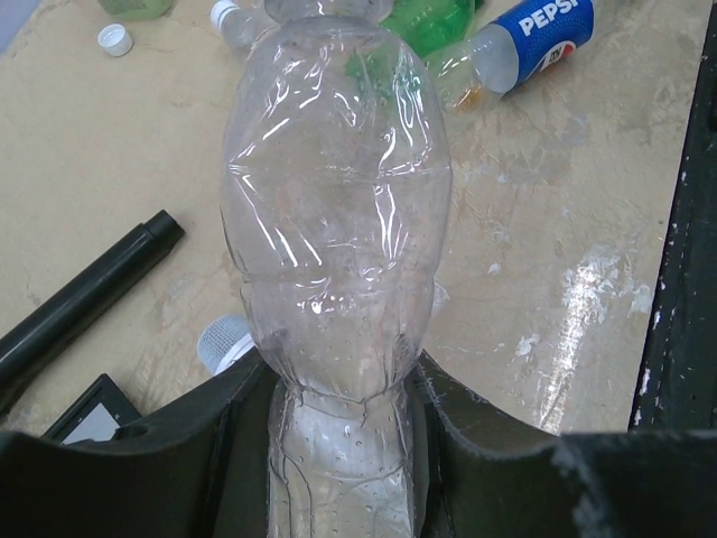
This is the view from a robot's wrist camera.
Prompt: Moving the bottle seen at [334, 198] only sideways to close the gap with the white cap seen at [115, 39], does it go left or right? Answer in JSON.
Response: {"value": "left"}

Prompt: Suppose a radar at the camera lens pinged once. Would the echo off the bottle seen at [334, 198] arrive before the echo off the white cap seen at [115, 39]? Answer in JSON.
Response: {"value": "yes"}

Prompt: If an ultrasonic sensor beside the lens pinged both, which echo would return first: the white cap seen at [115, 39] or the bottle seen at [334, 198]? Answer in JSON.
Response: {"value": "the bottle"}

